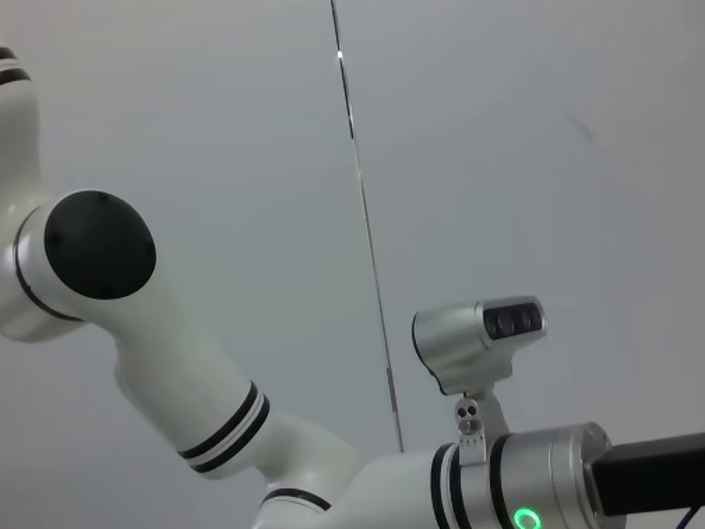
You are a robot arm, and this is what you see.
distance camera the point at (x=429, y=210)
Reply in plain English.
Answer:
The estimated depth of the point at (x=429, y=210) from the camera is 84.4 cm.
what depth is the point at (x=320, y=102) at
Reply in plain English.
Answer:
The distance between the lens and the point at (x=320, y=102) is 84.3 cm.
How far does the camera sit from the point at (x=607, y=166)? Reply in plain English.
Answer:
The distance between the lens and the point at (x=607, y=166) is 86.4 cm.
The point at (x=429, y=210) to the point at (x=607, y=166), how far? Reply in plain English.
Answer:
The direct distance between the point at (x=429, y=210) and the point at (x=607, y=166) works out to 18.8 cm.
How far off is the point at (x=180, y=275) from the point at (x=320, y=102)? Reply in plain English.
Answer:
Between the point at (x=320, y=102) and the point at (x=180, y=275), the distance is 22.1 cm.
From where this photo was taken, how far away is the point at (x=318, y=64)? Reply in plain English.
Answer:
The z-distance from the camera to the point at (x=318, y=64) is 84.7 cm.
